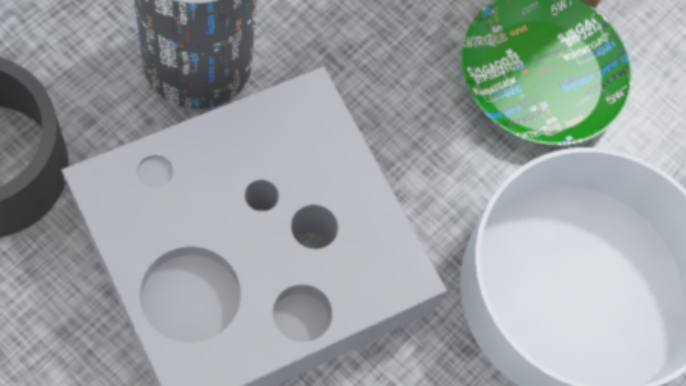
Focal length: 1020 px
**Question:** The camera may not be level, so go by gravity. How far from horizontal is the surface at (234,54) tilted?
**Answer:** 90 deg.

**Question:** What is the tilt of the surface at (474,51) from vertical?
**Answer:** 51 deg.

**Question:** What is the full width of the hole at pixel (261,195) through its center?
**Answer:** 2 cm.

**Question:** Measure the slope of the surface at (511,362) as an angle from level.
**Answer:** 88 deg.

